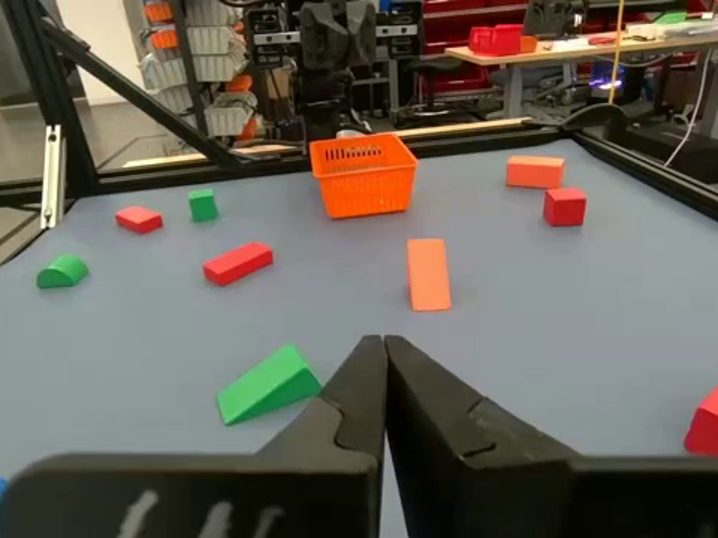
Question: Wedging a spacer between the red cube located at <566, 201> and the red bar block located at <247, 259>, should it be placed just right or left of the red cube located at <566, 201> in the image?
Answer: left

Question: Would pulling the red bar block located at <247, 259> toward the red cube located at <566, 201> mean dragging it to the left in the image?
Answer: no

